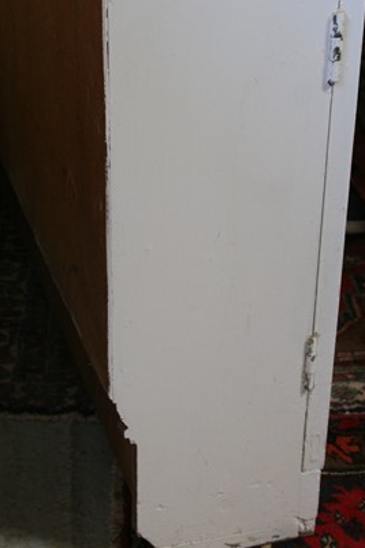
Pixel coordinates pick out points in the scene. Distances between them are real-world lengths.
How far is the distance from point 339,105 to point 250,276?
21 centimetres

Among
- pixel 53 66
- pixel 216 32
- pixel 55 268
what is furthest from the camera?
pixel 55 268

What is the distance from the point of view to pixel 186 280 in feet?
3.88

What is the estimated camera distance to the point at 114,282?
1.15m

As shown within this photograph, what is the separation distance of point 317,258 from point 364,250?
100 centimetres

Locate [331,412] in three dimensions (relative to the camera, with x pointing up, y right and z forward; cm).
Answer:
(-22, 23, 166)

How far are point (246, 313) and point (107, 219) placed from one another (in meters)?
0.21

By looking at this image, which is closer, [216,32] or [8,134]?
[216,32]

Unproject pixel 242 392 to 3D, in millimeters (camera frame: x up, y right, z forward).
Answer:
(-142, 71, 1268)

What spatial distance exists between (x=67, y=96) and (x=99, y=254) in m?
0.20

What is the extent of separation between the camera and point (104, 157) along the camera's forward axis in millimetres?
1088

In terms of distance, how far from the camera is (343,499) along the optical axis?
1.47 metres

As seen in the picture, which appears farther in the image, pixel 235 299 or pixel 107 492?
pixel 107 492

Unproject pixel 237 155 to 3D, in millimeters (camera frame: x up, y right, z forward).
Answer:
(127, 58, 1135)

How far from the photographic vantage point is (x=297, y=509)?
1.37 meters

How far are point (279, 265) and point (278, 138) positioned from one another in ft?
0.50

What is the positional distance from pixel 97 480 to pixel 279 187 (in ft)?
1.80

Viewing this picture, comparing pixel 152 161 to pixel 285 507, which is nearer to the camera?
pixel 152 161

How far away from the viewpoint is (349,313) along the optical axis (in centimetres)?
197

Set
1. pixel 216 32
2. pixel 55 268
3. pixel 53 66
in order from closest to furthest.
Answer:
pixel 216 32 < pixel 53 66 < pixel 55 268

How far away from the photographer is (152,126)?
1083 millimetres

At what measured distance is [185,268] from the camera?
118 cm

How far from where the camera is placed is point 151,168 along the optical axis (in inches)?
43.5
